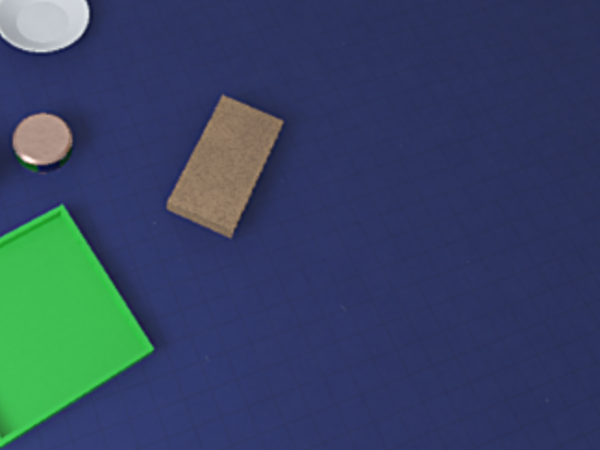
Question: Distance from camera to the tray at (32, 325): does it exceed 0.5 metres? True or false?
Answer: true

Question: Distance from camera to the plate at (41, 15): does it exceed 0.52 metres? True or false?
Answer: true

Question: Distance from camera to the surface at (412, 73): does it exceed 2.6 metres? True or false?
Answer: false

Question: Distance from camera to the box at (225, 165): does it exceed 2 metres? True or false?
Answer: false

Question: Distance from camera to the can at (43, 143): does it exceed 0.5 metres? True or false?
Answer: true

Question: Distance from camera to the surface at (30, 380): does it exceed 0.6 metres? True or false?
Answer: true

